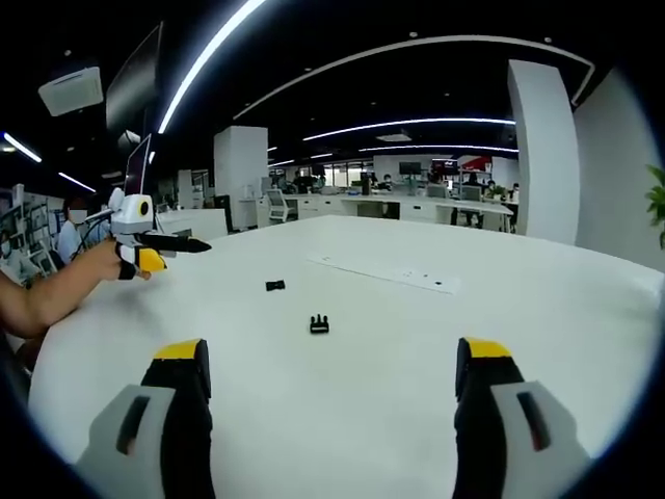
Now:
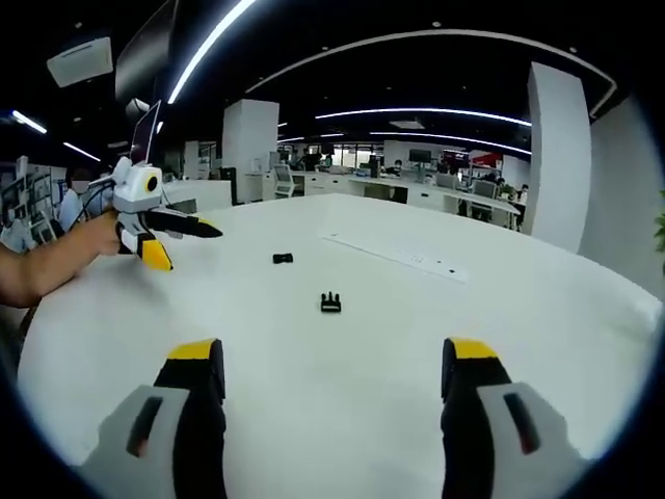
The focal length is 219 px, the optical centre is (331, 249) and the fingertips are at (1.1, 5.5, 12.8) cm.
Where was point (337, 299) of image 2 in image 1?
[325, 321]
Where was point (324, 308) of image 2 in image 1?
[313, 329]
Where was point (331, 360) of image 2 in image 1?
[321, 377]
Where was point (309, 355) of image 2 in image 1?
[299, 373]
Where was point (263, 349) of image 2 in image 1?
[256, 370]
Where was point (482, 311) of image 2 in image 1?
[472, 318]
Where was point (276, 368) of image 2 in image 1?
[269, 386]
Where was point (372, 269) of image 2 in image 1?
[361, 289]
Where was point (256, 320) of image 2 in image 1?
[250, 344]
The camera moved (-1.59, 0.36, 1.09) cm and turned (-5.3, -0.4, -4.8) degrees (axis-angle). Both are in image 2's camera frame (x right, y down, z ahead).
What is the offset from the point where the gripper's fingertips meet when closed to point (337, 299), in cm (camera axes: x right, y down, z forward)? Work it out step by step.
Same point in image 1: (325, 321)
Lens distortion: small
With the camera's turn undone = (325, 321) rotated by (5.3, 0.4, 4.8) degrees = (322, 298)
Shift in x = 322 - 337 = -15 px
Pixels from centre = 322 - 331 = -9 px
Depth = (focal length * move right - pixels from centre * move ahead) / shift = (219 * (-1.59) - (-9) * 1.09) / (-15) = (-348.21 - (-9.81)) / (-15) = -338.4 / (-15) = 22.6 cm
Right of the camera: about 0.7 cm
Down from the camera: about 5.3 cm
Offset = (right, down, depth) - fingertips = (0.7, 5.3, 22.6) - (1.1, 5.5, 12.8) = (-0.4, -0.2, 9.8) cm
Is that point where the fingertips would close? no
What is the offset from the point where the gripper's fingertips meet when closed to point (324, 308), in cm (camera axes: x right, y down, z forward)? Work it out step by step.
Same point in image 1: (313, 329)
Lens distortion: small
With the camera's turn undone = (313, 329) rotated by (5.3, 0.4, 4.8) degrees = (309, 305)
Shift in x = 309 - 324 = -15 px
Pixels from centre = 309 - 331 = -22 px
Depth = (focal length * move right - pixels from centre * move ahead) / shift = (219 * (-1.59) - (-22) * 1.09) / (-15) = (-348.21 - (-23.98)) / (-15) = -324.23 / (-15) = 21.6 cm
Right of the camera: about -0.7 cm
Down from the camera: about 6.0 cm
Offset = (right, down, depth) - fingertips = (-0.7, 6.0, 21.6) - (1.1, 5.5, 12.8) = (-1.8, 0.5, 8.8) cm
Is that point where the fingertips would close? no
